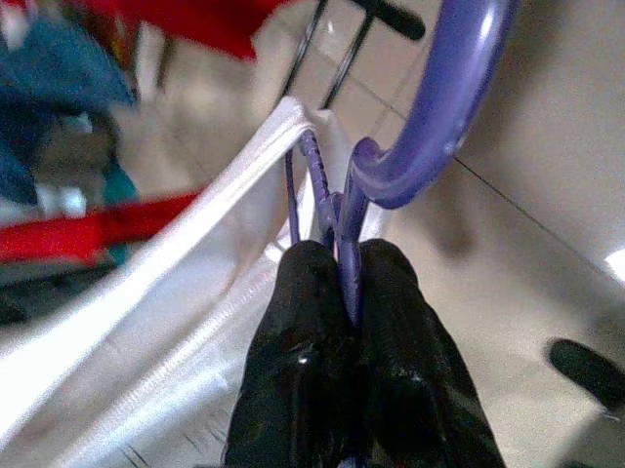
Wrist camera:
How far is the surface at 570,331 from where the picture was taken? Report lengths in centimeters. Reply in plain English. The distance from the camera to the surface at 570,331 is 64.8 cm.
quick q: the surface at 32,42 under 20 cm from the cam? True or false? False.
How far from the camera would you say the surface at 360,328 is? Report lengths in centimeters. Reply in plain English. The depth of the surface at 360,328 is 7.0 cm.
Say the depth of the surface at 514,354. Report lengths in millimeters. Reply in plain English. Relative to the camera, the surface at 514,354 sits at a depth of 716 mm.
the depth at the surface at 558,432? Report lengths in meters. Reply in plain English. Measured from the camera, the surface at 558,432 is 0.699 m away.
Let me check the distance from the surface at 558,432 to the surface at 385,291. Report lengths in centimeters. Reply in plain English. A straight line from the surface at 558,432 to the surface at 385,291 would be 83.8 cm long.
